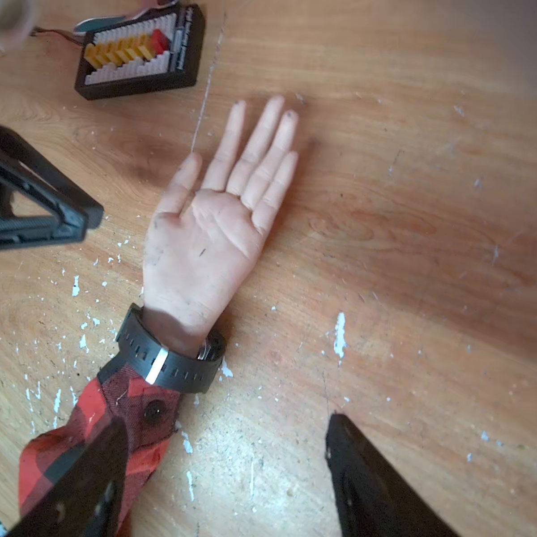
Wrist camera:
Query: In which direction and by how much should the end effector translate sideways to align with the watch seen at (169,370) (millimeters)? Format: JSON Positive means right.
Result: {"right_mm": -37}
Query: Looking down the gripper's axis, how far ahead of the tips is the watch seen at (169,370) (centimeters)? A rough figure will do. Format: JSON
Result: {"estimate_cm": 8}
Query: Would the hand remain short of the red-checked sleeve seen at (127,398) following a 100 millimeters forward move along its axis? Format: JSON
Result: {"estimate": false}
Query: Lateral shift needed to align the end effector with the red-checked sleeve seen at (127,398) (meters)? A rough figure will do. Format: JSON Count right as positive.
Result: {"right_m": -0.07}
